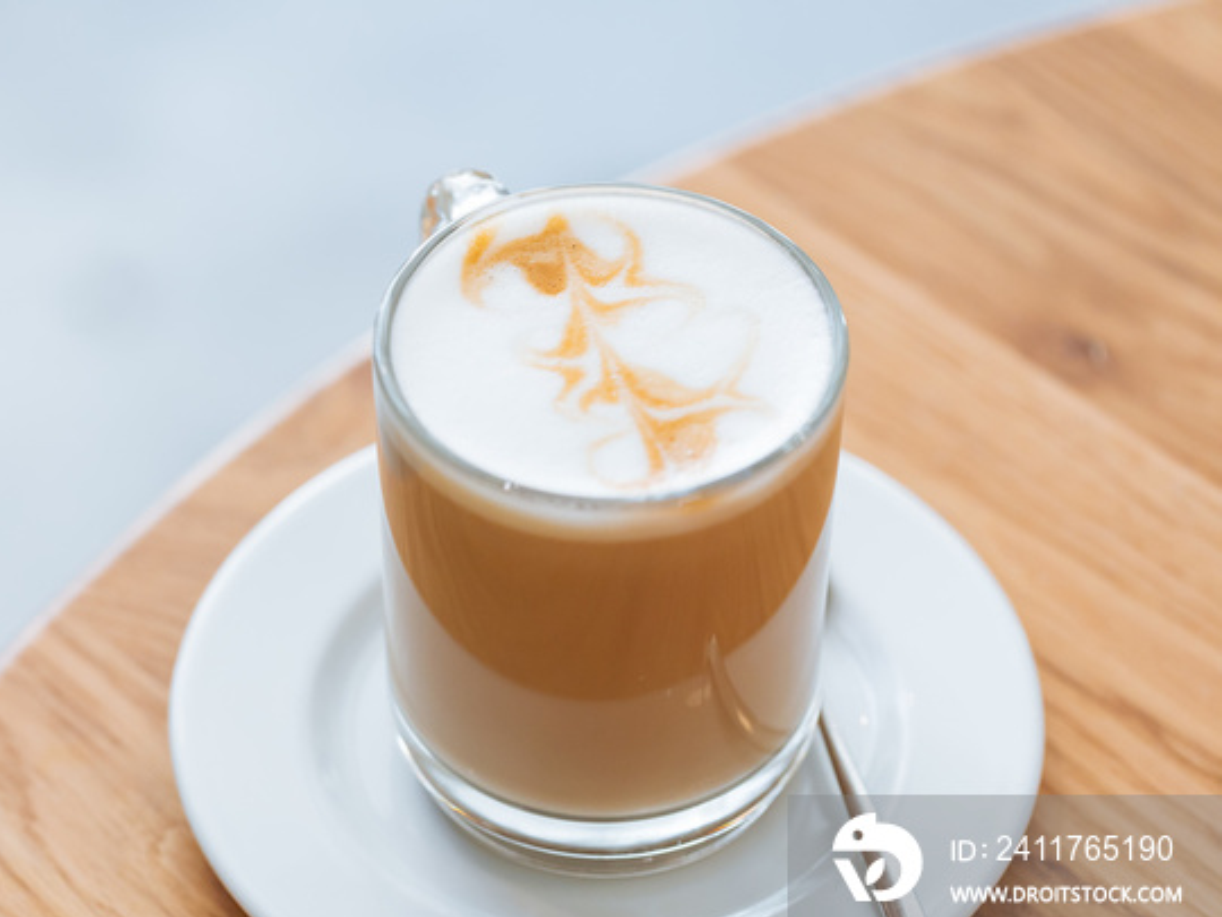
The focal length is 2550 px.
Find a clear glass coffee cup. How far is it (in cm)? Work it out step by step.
Pixel: (605, 512)
Edge pixels: (605, 186), (605, 872)
Size in pixels = 872 − 186 = 686 px
Actual size ≈ 11.8 cm
Distance from the camera = focal length × actual size ÷ size in pixels = 2550 × 11.8 ÷ 686 = 43.9 cm
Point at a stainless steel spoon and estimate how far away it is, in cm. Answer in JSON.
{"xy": [901, 909], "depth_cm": 44.5}
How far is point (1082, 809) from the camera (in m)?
0.481
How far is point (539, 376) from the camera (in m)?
0.432
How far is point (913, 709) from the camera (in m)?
0.483
